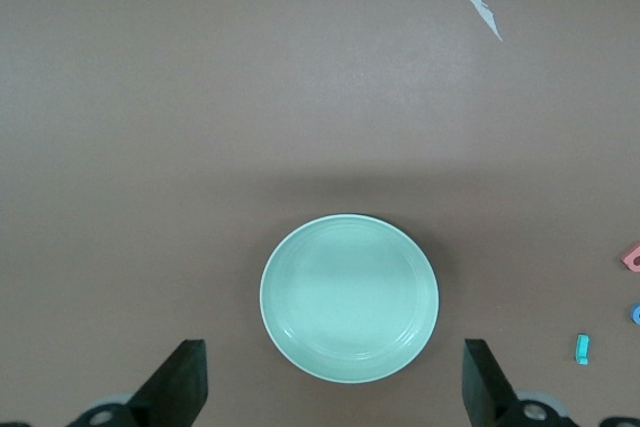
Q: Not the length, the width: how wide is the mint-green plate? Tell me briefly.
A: 0.197 m, roughly.
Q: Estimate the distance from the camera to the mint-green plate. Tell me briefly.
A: Estimated at 0.499 m.
